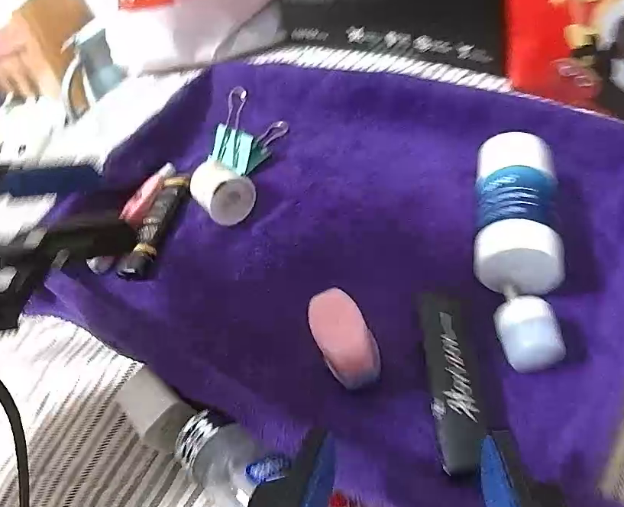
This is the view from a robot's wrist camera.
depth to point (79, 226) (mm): 171
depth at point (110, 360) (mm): 247
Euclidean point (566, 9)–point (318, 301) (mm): 221
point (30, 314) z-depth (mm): 298
